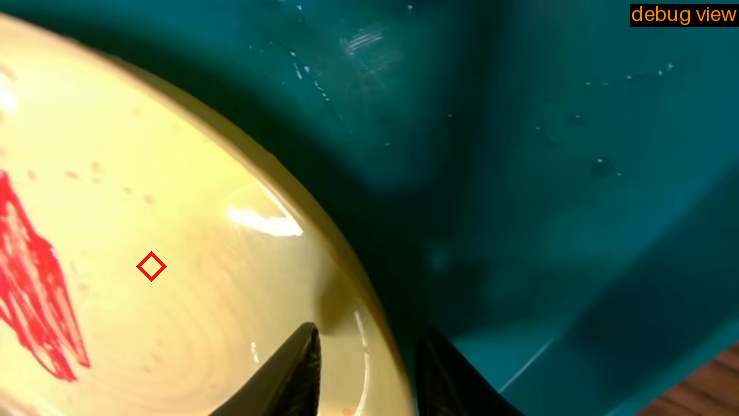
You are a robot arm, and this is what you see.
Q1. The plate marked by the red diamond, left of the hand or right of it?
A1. Left.

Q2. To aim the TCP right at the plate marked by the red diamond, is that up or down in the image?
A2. Up.

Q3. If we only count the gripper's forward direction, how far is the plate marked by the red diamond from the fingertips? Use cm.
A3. 0.7cm.

